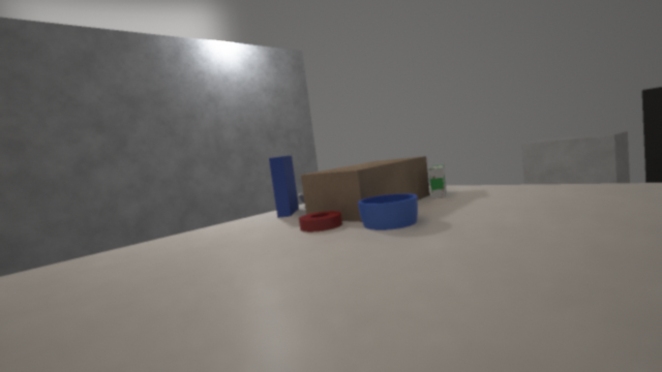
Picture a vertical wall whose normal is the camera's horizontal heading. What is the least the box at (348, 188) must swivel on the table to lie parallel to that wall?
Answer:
49 degrees
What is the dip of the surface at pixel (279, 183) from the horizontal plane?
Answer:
89 degrees
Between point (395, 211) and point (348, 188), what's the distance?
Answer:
11.4 centimetres
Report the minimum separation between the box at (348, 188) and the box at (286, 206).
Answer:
6.6 centimetres
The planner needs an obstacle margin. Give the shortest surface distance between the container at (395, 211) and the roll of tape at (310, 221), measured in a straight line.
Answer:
3.5 centimetres
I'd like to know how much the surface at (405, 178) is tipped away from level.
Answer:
90 degrees
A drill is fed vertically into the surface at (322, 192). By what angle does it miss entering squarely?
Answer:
90 degrees
